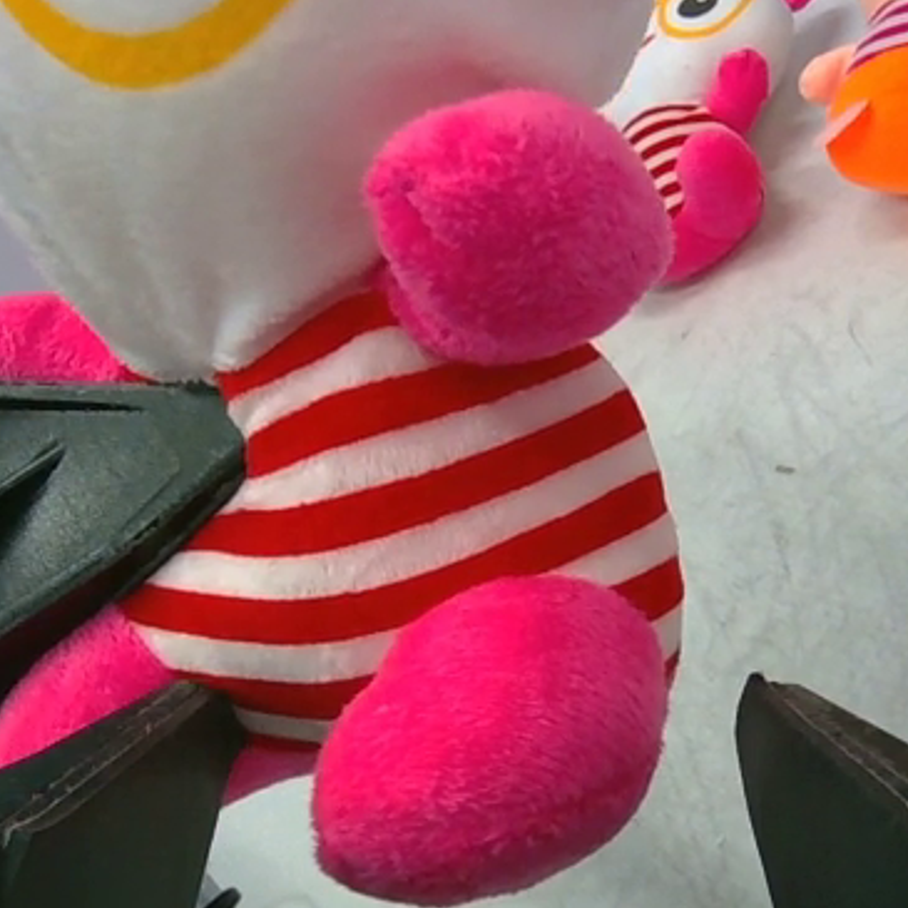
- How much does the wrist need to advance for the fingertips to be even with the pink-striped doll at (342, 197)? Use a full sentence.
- In the pointing direction, the distance still to close between the jaws and the pink-striped doll at (342, 197) is 19 millimeters.
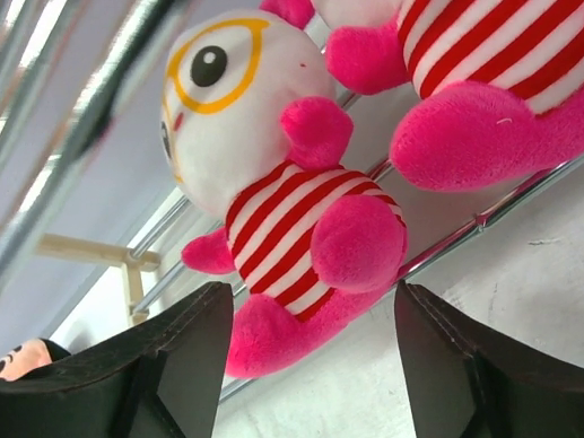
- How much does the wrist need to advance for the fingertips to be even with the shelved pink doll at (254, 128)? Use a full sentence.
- In the pointing direction, the distance still to close between the jaws and the shelved pink doll at (254, 128) is 84 millimeters.
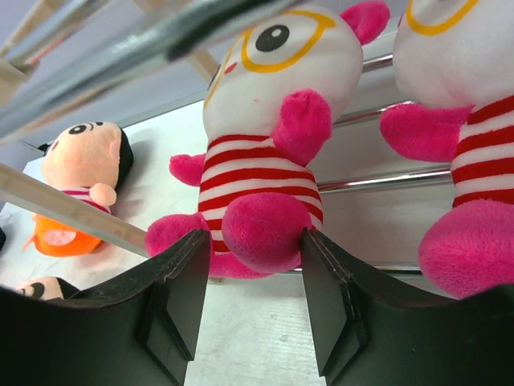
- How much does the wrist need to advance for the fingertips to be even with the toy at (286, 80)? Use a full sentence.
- In the pointing direction, the distance still to close between the jaws and the toy at (286, 80) is 78 millimeters.
